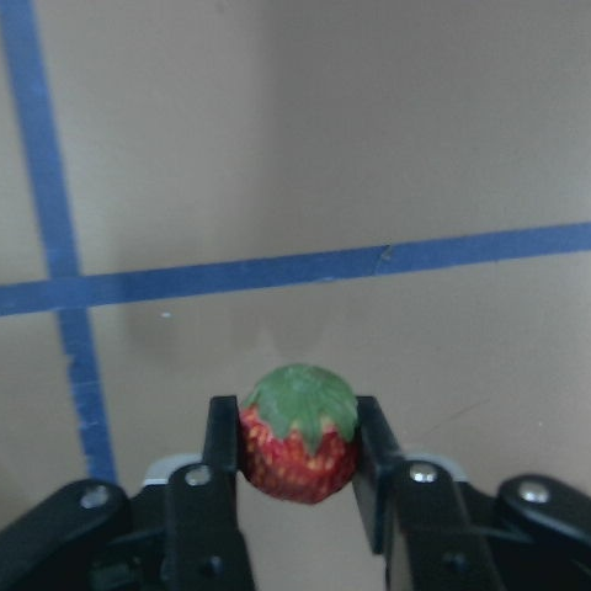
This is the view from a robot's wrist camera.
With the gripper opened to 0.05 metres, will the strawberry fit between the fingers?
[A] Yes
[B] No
A
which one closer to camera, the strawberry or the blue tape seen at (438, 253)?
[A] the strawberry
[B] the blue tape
A
